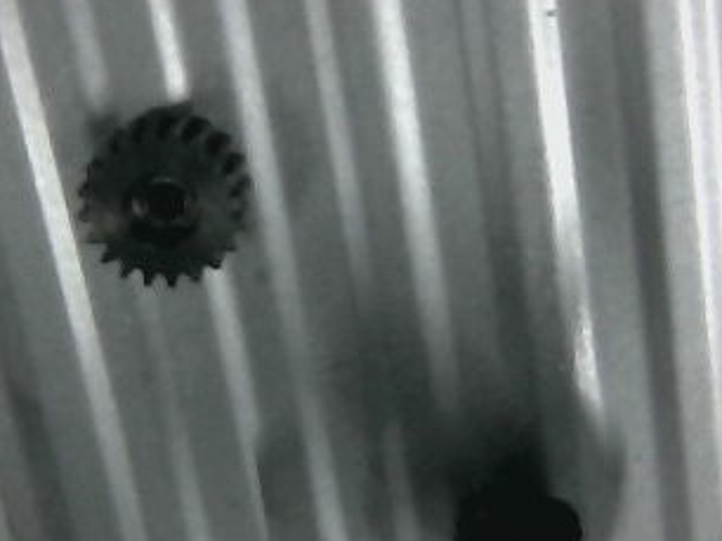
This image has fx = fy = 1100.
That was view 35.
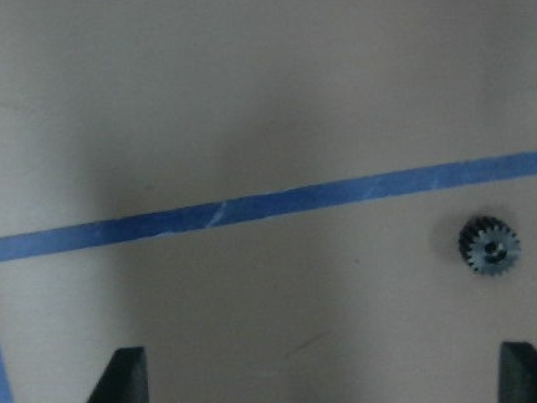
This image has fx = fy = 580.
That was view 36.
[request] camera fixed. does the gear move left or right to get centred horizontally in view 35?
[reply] right
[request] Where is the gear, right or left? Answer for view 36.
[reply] right
